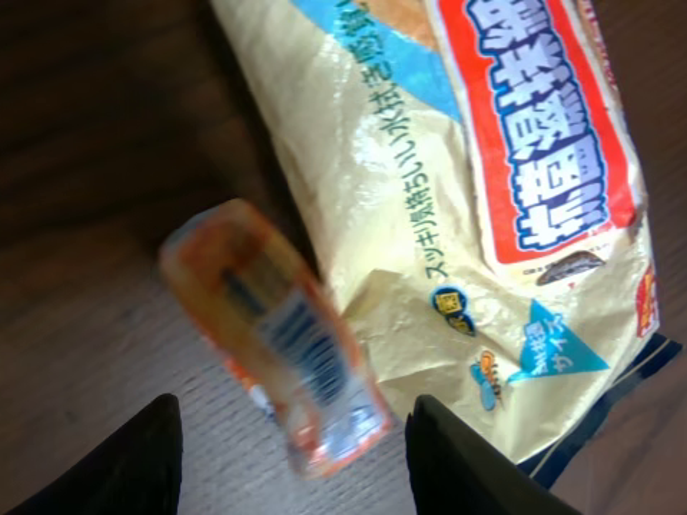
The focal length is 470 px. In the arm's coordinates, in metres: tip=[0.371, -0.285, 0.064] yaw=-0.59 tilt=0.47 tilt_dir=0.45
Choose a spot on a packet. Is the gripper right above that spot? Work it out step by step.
Packet: at (241, 281)
Where the gripper would land: (266, 390)
Offset right in the picture ≈ -0.007 m
Offset up in the picture ≈ 0.028 m
Picture right, in the arm's axes = (cos(yaw), sin(yaw)) = (cos(-0.59), sin(-0.59)) = (0.831, -0.556)
Picture up, in the arm's axes = (-sin(yaw), cos(yaw)) = (0.556, 0.831)
Move = offset right · picture right + offset up · picture up = -0.007 · (0.831, -0.556) + 0.028 · (0.556, 0.831) = (0.010, 0.027) m
New position = tip + move = (0.371, -0.285) + (0.010, 0.027) = (0.381, -0.258) m
Length of the move = √(0.010² + 0.027²) = 0.029 m
Lined up (within 0.02 m)? 0.029 ≥ 0.02, so no
